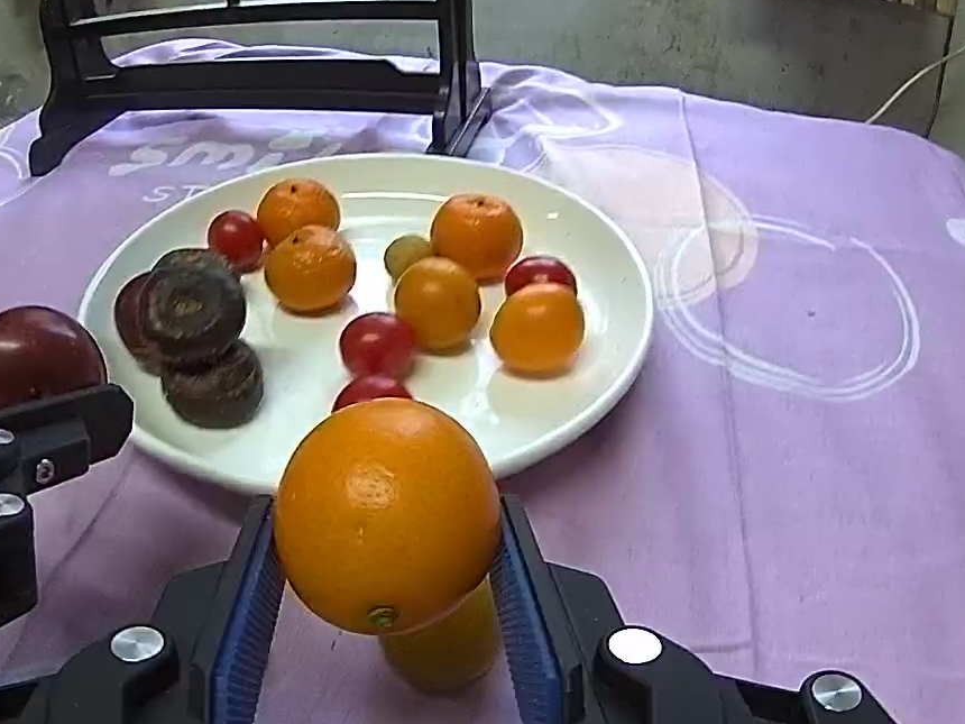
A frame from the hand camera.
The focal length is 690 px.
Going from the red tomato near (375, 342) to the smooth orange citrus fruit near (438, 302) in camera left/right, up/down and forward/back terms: 1 inch to the right, 1 inch up and 0 inches forward.
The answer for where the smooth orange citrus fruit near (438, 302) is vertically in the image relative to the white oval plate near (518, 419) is up.
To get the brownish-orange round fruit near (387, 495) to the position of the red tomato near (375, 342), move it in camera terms 0 inches to the left, 1 inch up and 7 inches forward.
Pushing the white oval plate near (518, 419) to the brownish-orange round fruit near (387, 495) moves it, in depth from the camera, closer
